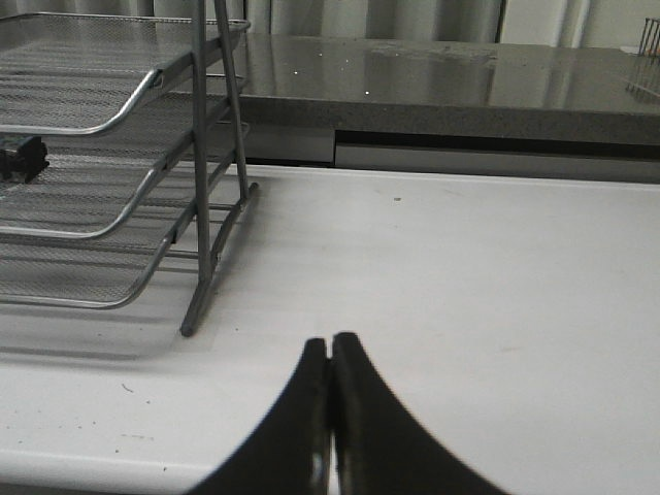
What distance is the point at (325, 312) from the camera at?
Approximately 0.42 m
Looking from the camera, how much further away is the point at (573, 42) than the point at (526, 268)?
Approximately 0.64 m
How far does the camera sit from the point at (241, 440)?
Approximately 0.31 m
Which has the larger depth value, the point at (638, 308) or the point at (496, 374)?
The point at (638, 308)
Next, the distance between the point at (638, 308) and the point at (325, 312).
Approximately 0.27 m
